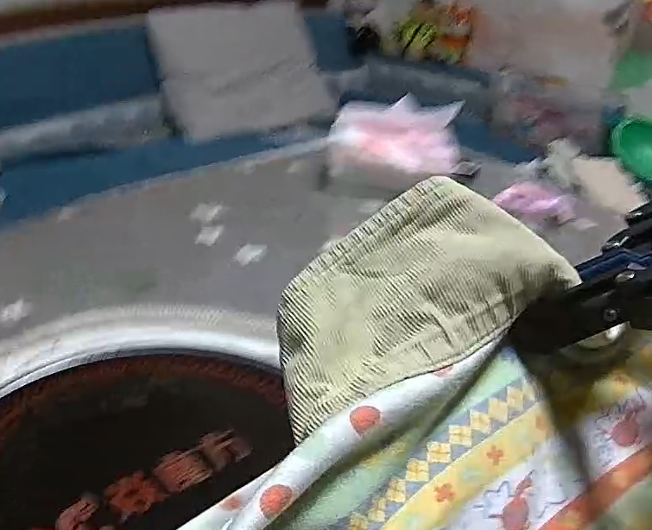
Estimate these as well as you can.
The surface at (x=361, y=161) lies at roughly 59.4 centimeters from the camera.
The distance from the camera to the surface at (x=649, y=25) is 175.5 centimeters.
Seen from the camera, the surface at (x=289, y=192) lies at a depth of 59.3 centimeters.
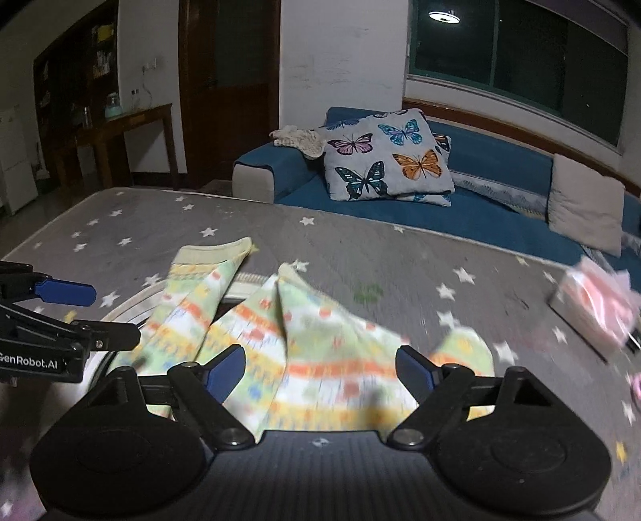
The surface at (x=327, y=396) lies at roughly 20.2 centimeters from the camera.
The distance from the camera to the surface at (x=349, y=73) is 146.6 centimeters.
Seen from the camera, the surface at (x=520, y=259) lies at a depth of 37.9 centimeters.
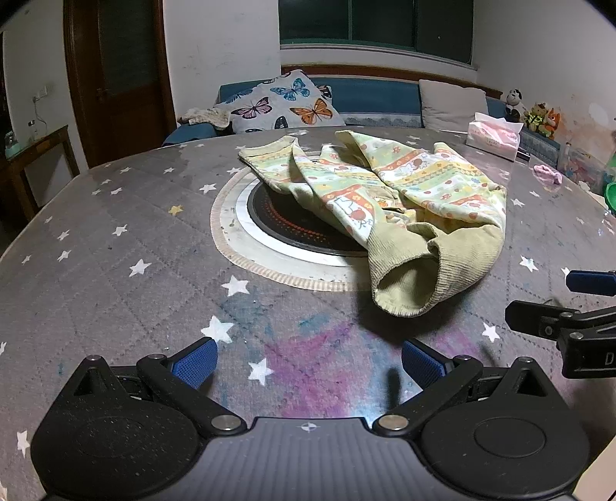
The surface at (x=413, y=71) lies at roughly 187.9 centimeters from the camera.
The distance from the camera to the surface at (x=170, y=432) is 5.1 centimeters.
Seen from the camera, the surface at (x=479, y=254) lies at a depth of 14.9 centimeters.
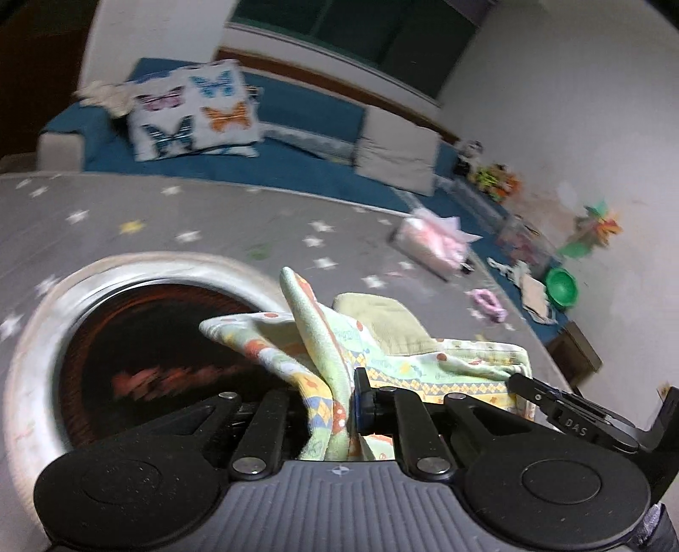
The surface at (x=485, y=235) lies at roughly 184.9 centimeters from the camera.
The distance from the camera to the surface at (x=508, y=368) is 27.1 centimeters.
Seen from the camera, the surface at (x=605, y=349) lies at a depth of 135.8 centimeters.
